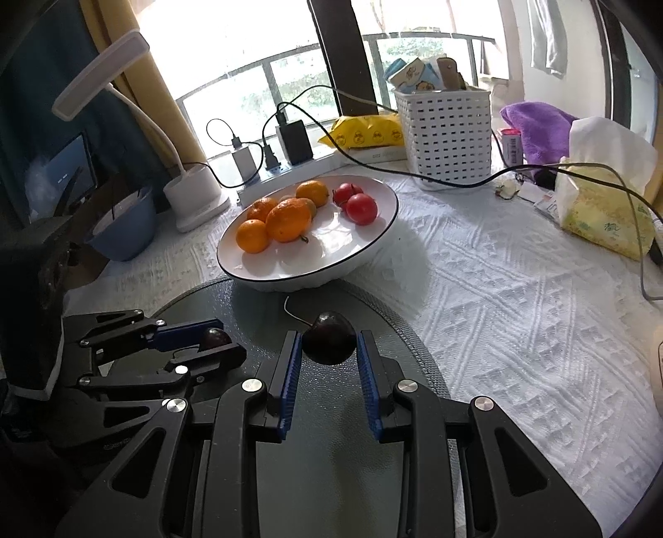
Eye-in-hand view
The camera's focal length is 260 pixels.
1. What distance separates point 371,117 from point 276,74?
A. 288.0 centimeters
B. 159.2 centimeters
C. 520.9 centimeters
B
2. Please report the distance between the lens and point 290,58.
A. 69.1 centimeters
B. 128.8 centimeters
B
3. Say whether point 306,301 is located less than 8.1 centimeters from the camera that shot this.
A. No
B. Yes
A
